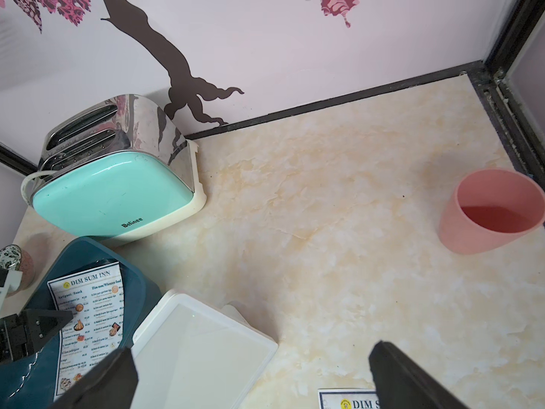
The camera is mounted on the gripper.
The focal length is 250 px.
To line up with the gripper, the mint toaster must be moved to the right in this image.
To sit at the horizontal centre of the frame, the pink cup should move left.
